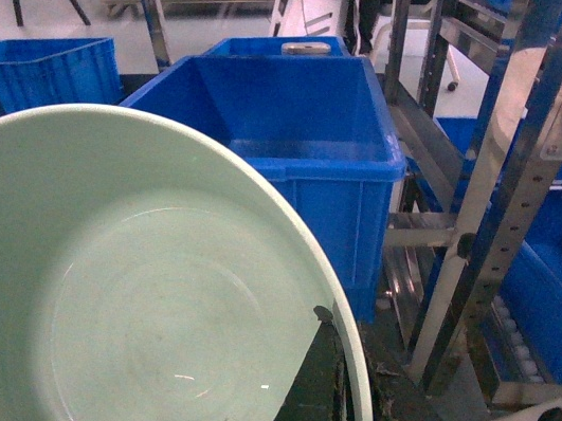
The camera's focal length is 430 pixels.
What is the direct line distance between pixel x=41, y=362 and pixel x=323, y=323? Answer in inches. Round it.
4 inches
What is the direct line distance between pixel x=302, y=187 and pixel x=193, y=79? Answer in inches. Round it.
20 inches
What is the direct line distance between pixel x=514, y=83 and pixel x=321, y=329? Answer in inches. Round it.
20 inches
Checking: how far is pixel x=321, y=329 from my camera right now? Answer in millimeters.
84 millimeters
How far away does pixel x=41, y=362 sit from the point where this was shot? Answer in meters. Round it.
0.13 meters
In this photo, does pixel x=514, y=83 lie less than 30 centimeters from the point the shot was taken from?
No
